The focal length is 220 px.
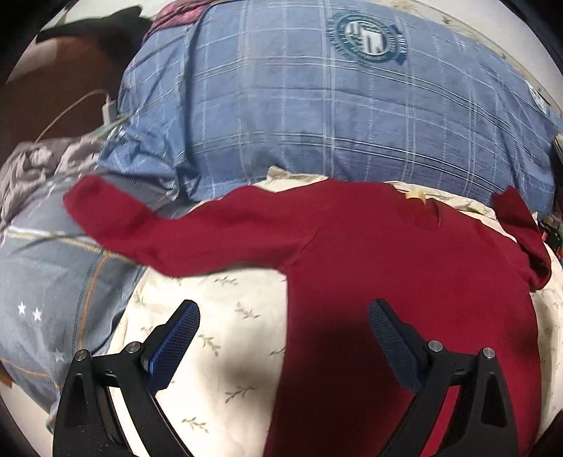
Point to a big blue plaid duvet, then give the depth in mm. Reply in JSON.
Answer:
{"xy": [316, 116], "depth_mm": 328}

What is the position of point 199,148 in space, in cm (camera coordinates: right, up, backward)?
(-16.0, 17.4, -36.7)

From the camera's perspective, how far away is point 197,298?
8.37 inches

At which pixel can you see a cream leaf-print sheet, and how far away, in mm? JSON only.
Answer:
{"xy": [218, 351], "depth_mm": 168}

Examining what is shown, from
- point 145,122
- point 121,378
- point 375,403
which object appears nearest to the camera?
point 121,378

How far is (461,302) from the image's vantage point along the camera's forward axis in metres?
0.174

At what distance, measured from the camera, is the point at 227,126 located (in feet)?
1.140

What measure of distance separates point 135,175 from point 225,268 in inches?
9.80

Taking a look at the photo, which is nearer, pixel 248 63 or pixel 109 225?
pixel 109 225

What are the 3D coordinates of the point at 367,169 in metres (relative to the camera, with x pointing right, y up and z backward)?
(0.150, 0.125, -0.355)

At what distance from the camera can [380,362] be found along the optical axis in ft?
0.488

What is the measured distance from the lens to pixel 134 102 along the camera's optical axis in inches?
12.53

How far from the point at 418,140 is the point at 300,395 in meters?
0.430

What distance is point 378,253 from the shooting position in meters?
0.239

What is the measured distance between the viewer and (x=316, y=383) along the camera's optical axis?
0.470 feet

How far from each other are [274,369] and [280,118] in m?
0.363

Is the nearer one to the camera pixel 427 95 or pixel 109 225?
pixel 109 225

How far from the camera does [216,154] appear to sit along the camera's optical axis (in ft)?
1.212

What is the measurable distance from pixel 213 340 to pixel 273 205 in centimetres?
18.0

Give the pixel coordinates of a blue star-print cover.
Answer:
(46, 281)
